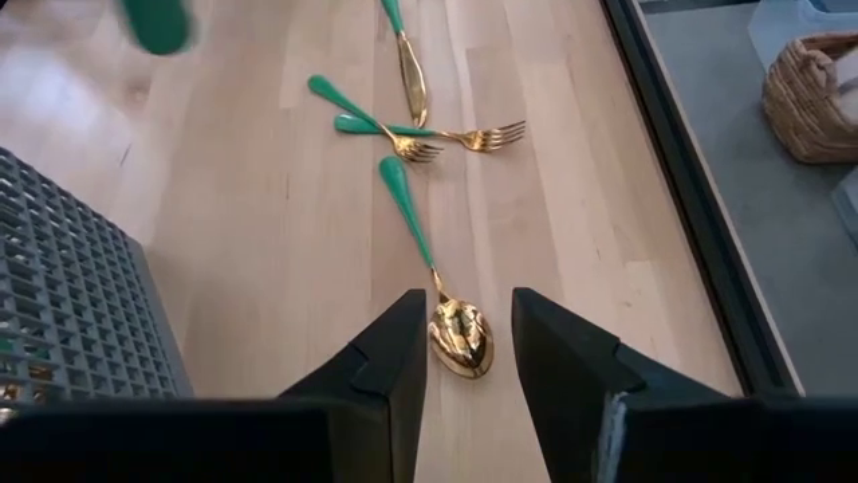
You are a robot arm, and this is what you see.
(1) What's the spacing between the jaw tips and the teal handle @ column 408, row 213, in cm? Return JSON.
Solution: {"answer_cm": 24.9}
